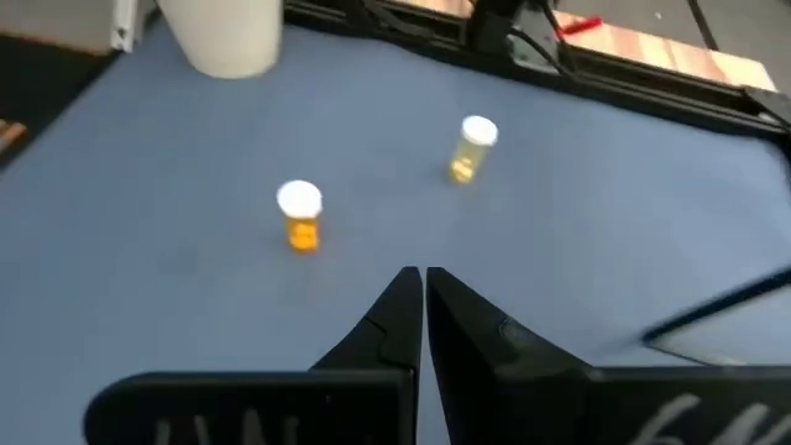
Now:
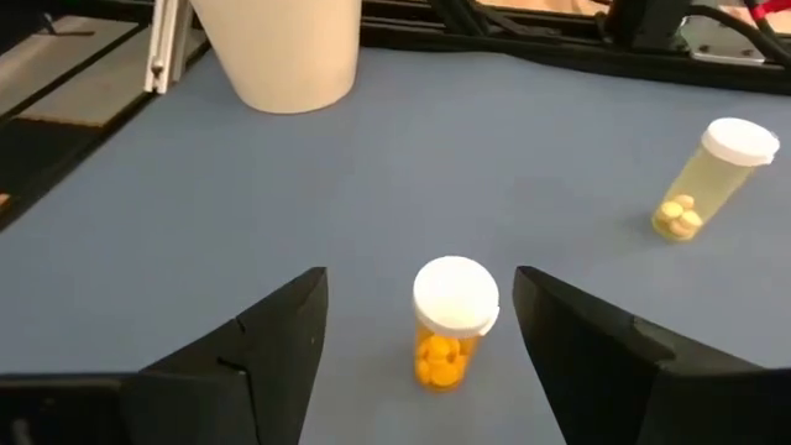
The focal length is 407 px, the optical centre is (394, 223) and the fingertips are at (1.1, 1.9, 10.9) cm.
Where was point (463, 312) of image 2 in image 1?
[304, 208]
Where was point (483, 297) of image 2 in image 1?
[315, 202]
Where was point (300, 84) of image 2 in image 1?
[236, 58]
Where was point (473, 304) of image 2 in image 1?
[309, 205]
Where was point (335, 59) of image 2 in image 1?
[262, 44]
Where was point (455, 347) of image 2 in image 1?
[311, 229]
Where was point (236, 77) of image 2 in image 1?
[187, 49]
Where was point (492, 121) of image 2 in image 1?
[368, 98]
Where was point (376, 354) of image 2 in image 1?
[270, 235]
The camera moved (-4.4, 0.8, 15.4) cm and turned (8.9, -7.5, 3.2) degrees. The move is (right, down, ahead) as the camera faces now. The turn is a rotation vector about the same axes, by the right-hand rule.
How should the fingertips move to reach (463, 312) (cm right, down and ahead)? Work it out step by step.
Match in image 1: (304, 208)
Lens distortion: small
Corrected for the turn = (304, 208) rotated by (-8.9, 7.5, -3.2) degrees = (359, 275)
Disparity in x = 359 − 463 = -104 px
Pixels from centre = 359 − 394 = -35 px
Depth = (focal length × move right − pixels from centre × move ahead) / disparity = (407 × (-4.4) − (-35) × 15.4) / (-104) = (-1790.8 − (-539)) / (-104) = -1251.8 / (-104) = 12.0 cm
Right of the camera = (x − centre x) × depth / focal length = (463 − 394) × 12.0 / 407 = 2.0 cm
Down from the camera = (y − centre y) × depth / focal length = (312 − 223) × 12.0 / 407 = 2.6 cm
Offset = (right, down, depth) − fingertips = (2.0, 2.6, 12.0) − (1.1, 1.9, 10.9) = (0.9, 0.7, 1.1) cm
Between the fingers? maybe
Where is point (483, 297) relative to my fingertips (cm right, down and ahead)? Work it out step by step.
Match in image 1: (315, 202)
Lens distortion: small
Corrected for the turn = (315, 202) rotated by (-8.9, 7.5, -3.2) degrees = (370, 268)
Disparity in x = 370 − 483 = -113 px
Pixels from centre = 370 − 394 = -24 px
Depth = (focal length × move right − pixels from centre × move ahead) / disparity = (407 × (-4.4) − (-24) × 15.4) / (-113) = (-1790.8 − (-369.6)) / (-113) = -1421.2 / (-113) = 12.6 cm
Right of the camera = (x − centre x) × depth / focal length = (483 − 394) × 12.6 / 407 = 2.8 cm
Down from the camera = (y − centre y) × depth / focal length = (297 − 223) × 12.6 / 407 = 2.3 cm
Offset = (right, down, depth) − fingertips = (2.8, 2.3, 12.6) − (1.1, 1.9, 10.9) = (1.7, 0.4, 1.7) cm
Between the fingers? maybe
